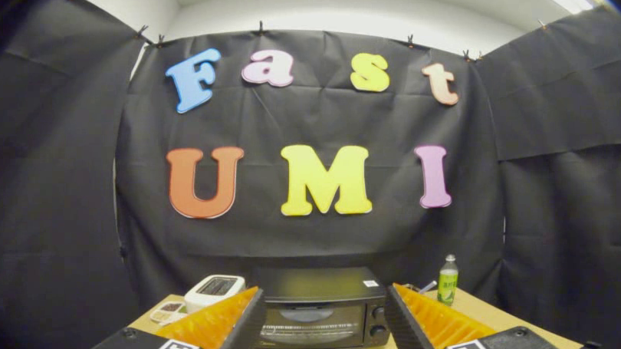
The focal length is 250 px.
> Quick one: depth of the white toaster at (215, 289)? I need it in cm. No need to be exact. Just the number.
56
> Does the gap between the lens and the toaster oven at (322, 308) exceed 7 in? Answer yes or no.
Yes.
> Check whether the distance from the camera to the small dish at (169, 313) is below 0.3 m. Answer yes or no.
No.
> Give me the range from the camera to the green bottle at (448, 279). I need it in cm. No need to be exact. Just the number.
60
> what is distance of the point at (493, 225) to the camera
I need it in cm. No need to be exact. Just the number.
89
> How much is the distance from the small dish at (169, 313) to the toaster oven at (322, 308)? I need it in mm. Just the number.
513
